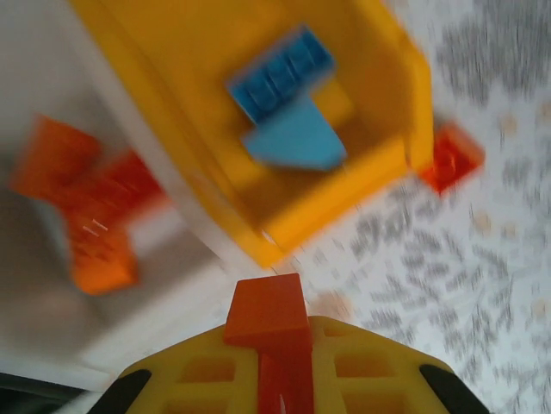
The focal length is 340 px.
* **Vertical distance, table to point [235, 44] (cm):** 0.0
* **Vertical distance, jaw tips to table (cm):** 12.9
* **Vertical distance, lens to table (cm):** 22.5
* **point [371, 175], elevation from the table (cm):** 3.9
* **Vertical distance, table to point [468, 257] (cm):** 0.0
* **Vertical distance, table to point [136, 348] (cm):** 3.9
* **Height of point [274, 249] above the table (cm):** 4.4
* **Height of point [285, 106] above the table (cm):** 2.7
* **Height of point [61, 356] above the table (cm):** 4.9
